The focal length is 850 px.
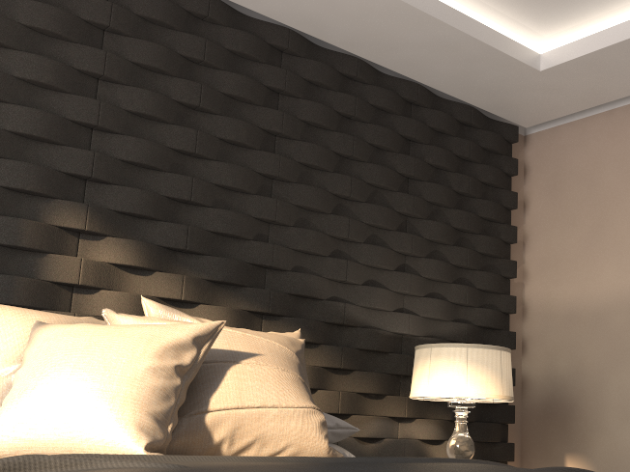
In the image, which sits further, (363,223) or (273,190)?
(363,223)

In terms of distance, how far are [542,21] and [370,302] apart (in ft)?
5.17

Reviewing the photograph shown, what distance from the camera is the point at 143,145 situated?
133 inches

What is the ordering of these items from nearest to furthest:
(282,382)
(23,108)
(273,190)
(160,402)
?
(160,402) → (282,382) → (23,108) → (273,190)

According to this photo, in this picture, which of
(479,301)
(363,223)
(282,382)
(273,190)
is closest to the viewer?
(282,382)

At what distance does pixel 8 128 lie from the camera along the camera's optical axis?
10.2ft

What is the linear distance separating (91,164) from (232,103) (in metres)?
0.71

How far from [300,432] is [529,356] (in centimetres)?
262

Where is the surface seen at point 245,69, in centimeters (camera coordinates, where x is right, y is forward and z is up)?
(-29, 378, 72)

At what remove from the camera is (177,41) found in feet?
11.7

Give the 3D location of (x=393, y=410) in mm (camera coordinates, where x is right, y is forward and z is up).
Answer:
(368, 3958, -821)

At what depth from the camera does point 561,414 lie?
4.38 meters

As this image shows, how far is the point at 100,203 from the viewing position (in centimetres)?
329

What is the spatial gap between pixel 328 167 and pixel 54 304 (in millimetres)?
1373

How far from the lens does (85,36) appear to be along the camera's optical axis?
11.0 ft

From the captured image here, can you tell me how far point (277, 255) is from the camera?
3.69m

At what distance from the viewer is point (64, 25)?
3278 millimetres

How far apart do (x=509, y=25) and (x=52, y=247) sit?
7.64ft

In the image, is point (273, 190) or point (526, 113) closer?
point (273, 190)

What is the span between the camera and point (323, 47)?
4.06 metres

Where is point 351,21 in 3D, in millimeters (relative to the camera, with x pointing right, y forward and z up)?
(166, 3808, 949)

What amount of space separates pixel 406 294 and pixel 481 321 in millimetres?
517
